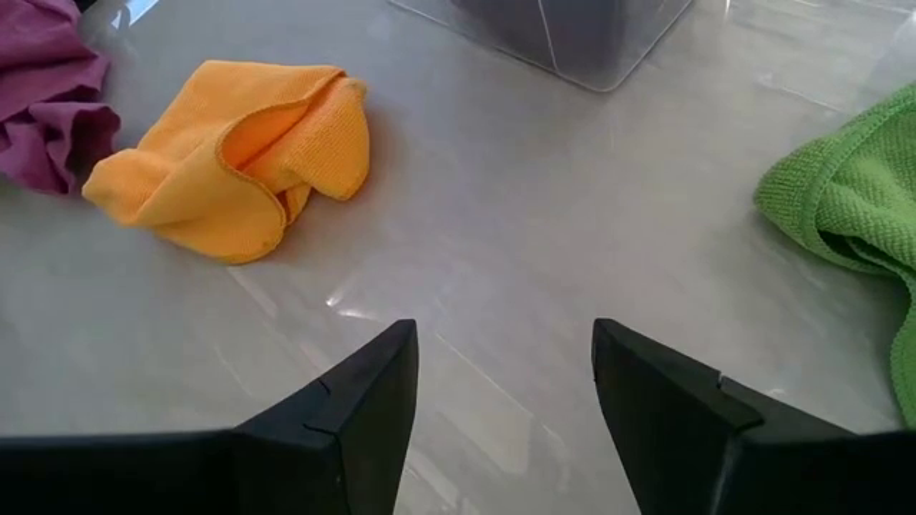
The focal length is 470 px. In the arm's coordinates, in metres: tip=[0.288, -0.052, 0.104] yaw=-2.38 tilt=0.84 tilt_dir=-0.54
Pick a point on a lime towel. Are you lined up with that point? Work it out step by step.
Lime towel: pixel (845, 200)
Where the gripper would land if lowered vertically: (561, 406)
Error right in the image: about 0.121 m
Error up in the image: about 0.070 m
Image right, in the arm's axes = (cos(yaw), sin(yaw)) = (cos(-2.38), sin(-2.38)) = (-0.724, -0.690)
Image up, in the arm's axes = (-sin(yaw), cos(yaw)) = (0.690, -0.724)
Move = error right * image right + error up * image up = 0.121 * (-0.724, -0.690) + 0.070 * (0.690, -0.724) = (-0.039, -0.134) m
Goal = tip + move = (0.288, -0.052) + (-0.039, -0.134) = (0.249, -0.186) m
Distance to move = sqrt((-0.039)^2 + (-0.134)^2) = 0.140 m
Lined up (within 0.02 m)? 0.140 >= 0.02, so no
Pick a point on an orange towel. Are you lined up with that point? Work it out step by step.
Orange towel: pixel (236, 143)
Where the gripper would land if lowered vertically: (561, 406)
Error right in the image: about -0.159 m
Error up in the image: about 0.135 m
Image right, in the arm's axes = (cos(yaw), sin(yaw)) = (cos(-2.38), sin(-2.38)) = (-0.724, -0.690)
Image up, in the arm's axes = (-sin(yaw), cos(yaw)) = (0.690, -0.724)
Move = error right * image right + error up * image up = -0.159 * (-0.724, -0.690) + 0.135 * (0.690, -0.724) = (0.208, 0.012) m
Goal = tip + move = (0.288, -0.052) + (0.208, 0.012) = (0.496, -0.040) m
Distance to move = sqrt(0.208^2 + 0.012^2) = 0.208 m
Lined up (within 0.02 m)? 0.208 >= 0.02, so no
